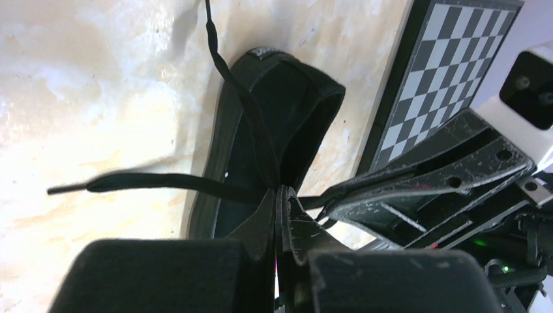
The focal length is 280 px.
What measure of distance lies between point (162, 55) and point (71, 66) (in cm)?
4.6

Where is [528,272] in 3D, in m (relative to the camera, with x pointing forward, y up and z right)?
(0.231, -0.096, 0.205)

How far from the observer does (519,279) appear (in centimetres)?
23.6

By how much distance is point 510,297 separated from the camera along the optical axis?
0.823 feet

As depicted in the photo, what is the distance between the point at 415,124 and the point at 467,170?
0.903 ft

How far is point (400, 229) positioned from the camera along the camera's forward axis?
21.0cm

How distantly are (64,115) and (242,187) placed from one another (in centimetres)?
12.9

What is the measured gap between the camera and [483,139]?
180 millimetres

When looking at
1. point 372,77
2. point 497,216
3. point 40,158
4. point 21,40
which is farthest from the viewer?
point 372,77

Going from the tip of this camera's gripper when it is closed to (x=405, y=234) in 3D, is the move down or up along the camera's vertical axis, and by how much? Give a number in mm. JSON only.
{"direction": "down", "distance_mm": 38}

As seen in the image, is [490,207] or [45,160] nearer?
[45,160]

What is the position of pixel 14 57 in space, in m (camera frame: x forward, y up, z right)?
(0.125, 0.044, -0.120)

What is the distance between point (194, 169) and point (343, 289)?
207 millimetres

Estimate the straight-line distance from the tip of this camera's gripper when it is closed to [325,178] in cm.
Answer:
23.1

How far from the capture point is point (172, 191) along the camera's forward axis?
0.22 meters

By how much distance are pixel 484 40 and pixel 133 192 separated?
52.2cm

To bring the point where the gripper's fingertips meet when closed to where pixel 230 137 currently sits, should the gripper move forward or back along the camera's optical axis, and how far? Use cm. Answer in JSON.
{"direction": "forward", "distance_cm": 4.7}

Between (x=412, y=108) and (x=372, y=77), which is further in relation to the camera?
(x=412, y=108)

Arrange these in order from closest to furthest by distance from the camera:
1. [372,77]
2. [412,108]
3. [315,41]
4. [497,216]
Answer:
[497,216], [315,41], [372,77], [412,108]

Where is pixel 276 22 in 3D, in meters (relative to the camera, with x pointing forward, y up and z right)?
(0.203, 0.097, -0.003)

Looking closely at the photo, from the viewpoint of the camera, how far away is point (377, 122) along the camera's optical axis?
36.9 centimetres

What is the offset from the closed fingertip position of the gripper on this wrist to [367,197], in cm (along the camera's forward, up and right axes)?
(2.5, -0.6, 5.3)

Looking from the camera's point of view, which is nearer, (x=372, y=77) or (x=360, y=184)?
(x=360, y=184)

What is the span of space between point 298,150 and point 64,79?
149mm

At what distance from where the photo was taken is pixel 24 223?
0.16 m

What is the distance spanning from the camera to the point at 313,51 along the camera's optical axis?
0.793 ft

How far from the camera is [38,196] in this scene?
0.16 metres
